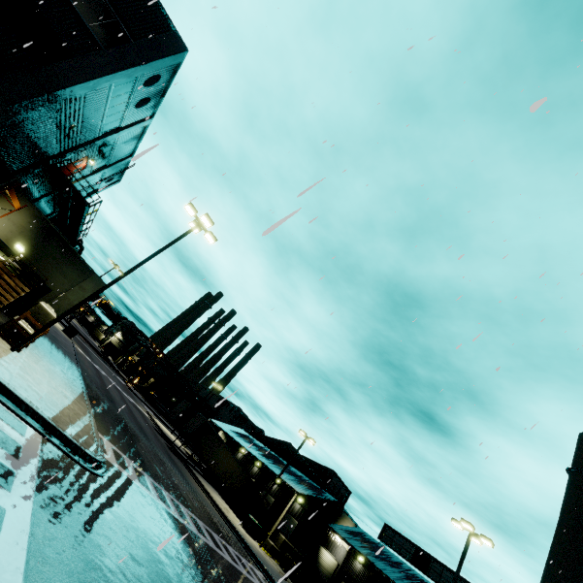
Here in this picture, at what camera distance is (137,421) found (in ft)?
98.7

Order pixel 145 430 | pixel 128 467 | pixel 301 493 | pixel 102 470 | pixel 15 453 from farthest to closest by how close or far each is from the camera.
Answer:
pixel 301 493 → pixel 145 430 → pixel 128 467 → pixel 102 470 → pixel 15 453

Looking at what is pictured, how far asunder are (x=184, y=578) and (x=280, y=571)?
23.5 metres

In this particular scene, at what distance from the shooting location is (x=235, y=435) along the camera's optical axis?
4754cm

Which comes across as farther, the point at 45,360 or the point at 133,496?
the point at 45,360

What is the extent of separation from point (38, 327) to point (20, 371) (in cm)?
267

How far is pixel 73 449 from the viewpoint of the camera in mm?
9900

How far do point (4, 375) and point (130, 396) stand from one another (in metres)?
43.8

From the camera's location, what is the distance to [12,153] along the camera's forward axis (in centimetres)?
1643

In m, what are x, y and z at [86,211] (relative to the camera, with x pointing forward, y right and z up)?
(23.79, -15.70, 6.12)

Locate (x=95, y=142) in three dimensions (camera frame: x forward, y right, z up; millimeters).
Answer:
(20902, -13277, 10133)

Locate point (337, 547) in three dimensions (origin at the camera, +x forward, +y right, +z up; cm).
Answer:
(3587, 517, -2907)

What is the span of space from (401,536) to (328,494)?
34.6 ft

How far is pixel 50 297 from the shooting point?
771 inches

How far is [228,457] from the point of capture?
3685 cm

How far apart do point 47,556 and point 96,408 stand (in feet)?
51.4

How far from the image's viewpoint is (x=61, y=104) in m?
14.8

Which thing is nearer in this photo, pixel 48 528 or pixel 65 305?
pixel 48 528

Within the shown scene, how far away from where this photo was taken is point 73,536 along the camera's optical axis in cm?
645

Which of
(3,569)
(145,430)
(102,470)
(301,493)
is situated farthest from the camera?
(301,493)

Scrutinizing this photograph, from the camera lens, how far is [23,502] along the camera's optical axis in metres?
6.01

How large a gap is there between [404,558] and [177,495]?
32676mm

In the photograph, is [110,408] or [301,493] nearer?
[110,408]
